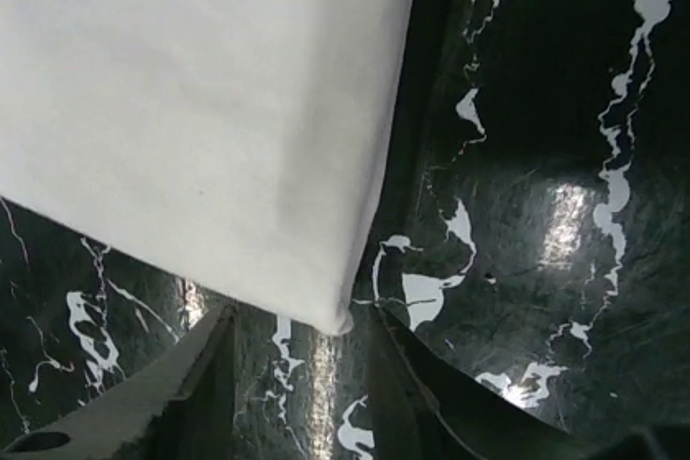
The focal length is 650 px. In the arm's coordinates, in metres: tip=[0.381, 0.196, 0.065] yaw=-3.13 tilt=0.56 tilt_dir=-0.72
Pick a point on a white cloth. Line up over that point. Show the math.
White cloth: pixel (133, 30)
Spot straight below the gripper: (358, 242)
Error right in the image ~ -0.064 m
Error up in the image ~ 0.054 m
Image right, in the arm's axes = (cos(yaw), sin(yaw)) = (cos(-3.13), sin(-3.13)) = (-1.000, -0.012)
Image up, in the arm's axes = (-sin(yaw), cos(yaw)) = (0.012, -1.000)
Move = error right * image right + error up * image up = -0.064 * (-1.000, -0.012) + 0.054 * (0.012, -1.000) = (0.065, -0.053) m
New position = tip + move = (0.381, 0.196) + (0.065, -0.053) = (0.446, 0.143) m
Distance to move = sqrt(0.065**2 + (-0.053)**2) = 0.084 m
Lined up before the move (within 0.02 m)? 0.084 >= 0.02, so no
